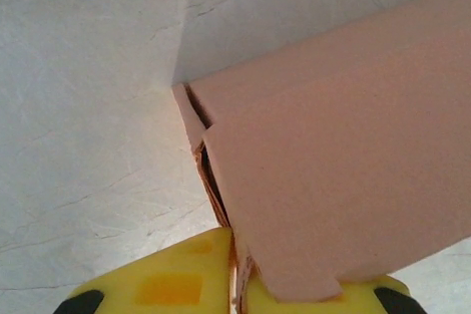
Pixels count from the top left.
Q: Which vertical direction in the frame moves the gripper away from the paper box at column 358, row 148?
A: Down
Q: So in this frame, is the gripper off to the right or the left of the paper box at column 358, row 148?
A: Left
